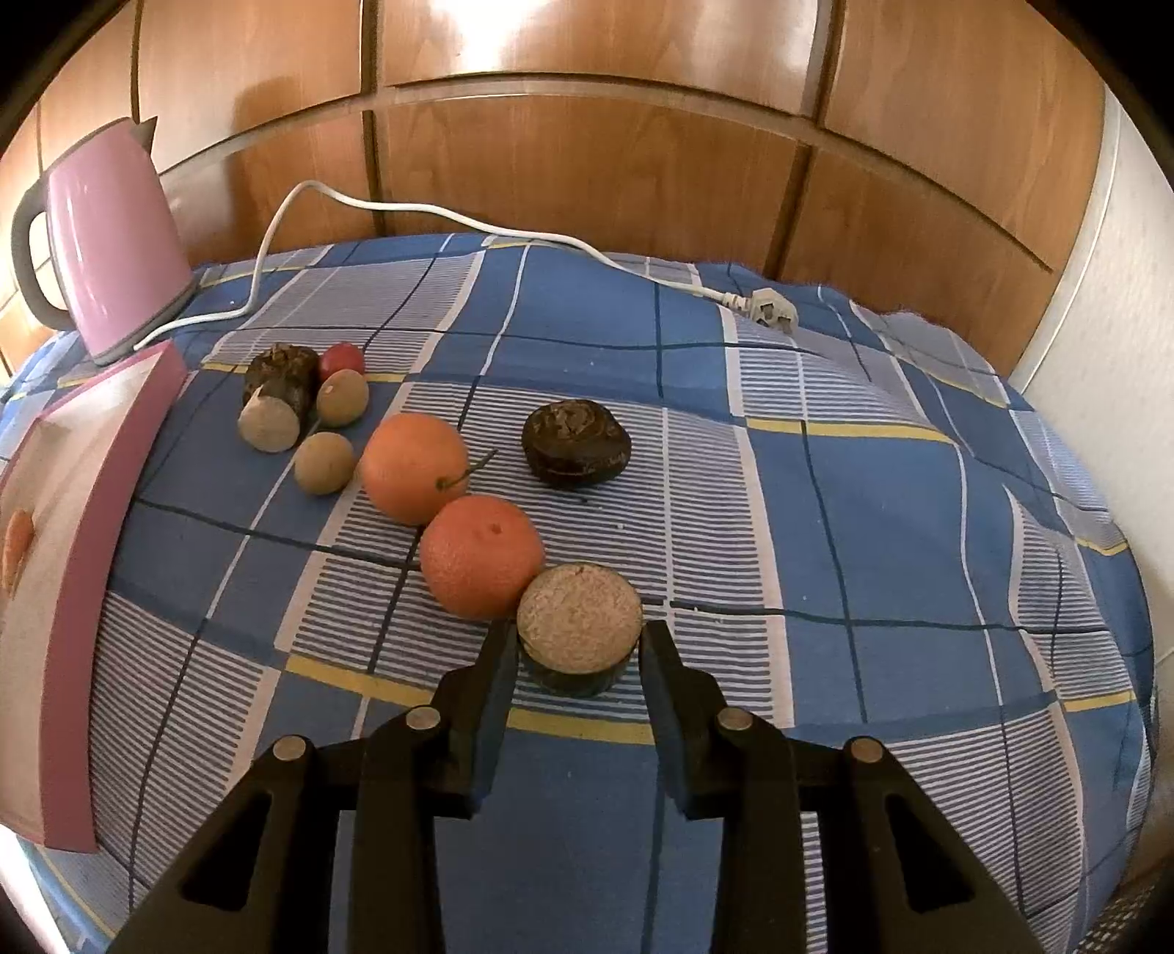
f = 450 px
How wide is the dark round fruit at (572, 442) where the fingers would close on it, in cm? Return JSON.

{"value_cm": 4.1}

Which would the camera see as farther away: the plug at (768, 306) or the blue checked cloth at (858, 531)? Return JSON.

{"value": "plug"}

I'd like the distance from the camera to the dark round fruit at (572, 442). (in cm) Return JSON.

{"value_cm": 17.0}

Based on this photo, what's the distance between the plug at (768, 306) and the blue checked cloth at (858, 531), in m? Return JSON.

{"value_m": 0.171}

